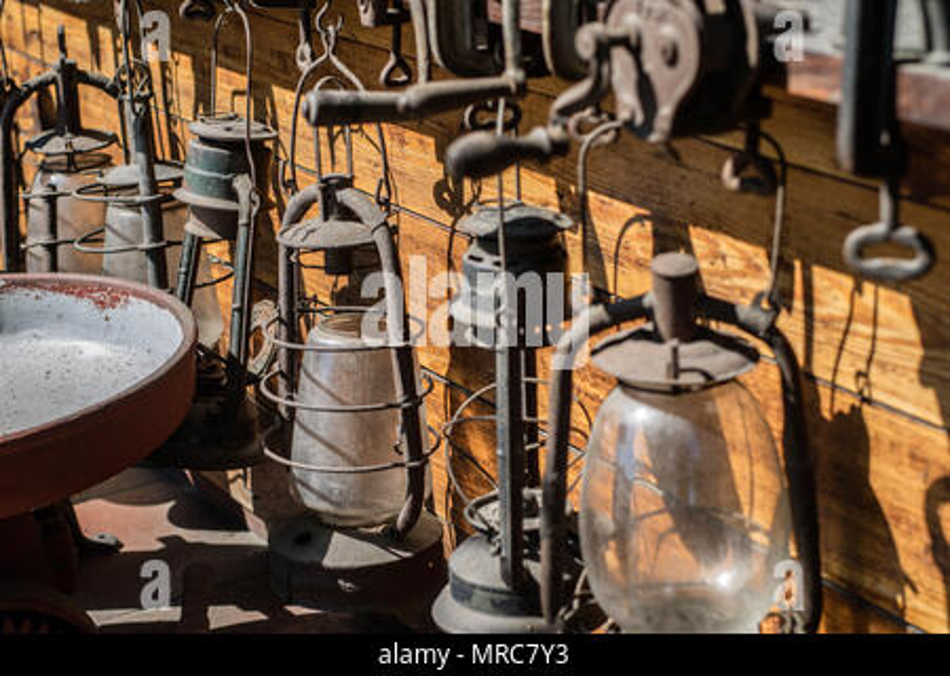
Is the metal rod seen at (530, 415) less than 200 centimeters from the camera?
Yep

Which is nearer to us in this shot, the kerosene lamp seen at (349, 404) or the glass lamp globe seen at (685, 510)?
The glass lamp globe

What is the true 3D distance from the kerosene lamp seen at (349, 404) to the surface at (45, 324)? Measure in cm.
Approx. 34.0 centimeters

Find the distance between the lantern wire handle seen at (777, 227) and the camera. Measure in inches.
Approx. 49.9 inches

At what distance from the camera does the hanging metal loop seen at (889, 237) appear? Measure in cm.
Approx. 115.0 centimeters

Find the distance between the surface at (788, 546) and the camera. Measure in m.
Approx. 1.330 meters

